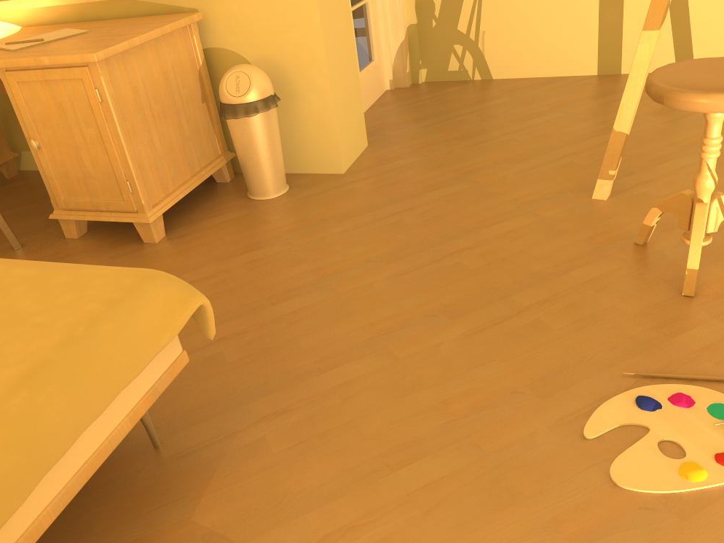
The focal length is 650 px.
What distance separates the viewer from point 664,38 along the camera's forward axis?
11.2 feet

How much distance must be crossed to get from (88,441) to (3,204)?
229 cm

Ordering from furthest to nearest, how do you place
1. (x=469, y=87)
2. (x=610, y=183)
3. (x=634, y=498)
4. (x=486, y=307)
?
(x=469, y=87), (x=610, y=183), (x=486, y=307), (x=634, y=498)

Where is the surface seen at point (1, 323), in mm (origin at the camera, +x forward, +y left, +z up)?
(1274, 713, -104)

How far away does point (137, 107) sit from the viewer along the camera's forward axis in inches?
93.1

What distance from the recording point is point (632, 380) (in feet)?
4.98

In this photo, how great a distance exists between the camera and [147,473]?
4.79ft

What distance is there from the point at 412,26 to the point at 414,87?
1.13 ft

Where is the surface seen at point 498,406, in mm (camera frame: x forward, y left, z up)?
(1500, -317, -313)

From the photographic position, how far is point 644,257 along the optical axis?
196 cm

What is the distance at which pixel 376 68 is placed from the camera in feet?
12.2

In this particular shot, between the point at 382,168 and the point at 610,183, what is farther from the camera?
the point at 382,168

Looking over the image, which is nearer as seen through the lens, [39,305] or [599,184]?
[39,305]

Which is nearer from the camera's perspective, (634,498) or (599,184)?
(634,498)

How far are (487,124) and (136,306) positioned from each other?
2283 mm

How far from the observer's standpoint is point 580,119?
10.0 ft

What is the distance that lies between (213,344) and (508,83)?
257 centimetres

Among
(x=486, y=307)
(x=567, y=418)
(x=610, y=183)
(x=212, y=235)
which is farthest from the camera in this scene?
(x=212, y=235)

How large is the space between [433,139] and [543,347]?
163 cm

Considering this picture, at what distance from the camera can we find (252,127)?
2545 mm

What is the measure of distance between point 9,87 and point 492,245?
1.81 metres

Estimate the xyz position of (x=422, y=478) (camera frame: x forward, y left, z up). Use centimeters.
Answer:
(135, -13, -43)

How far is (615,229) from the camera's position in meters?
2.12
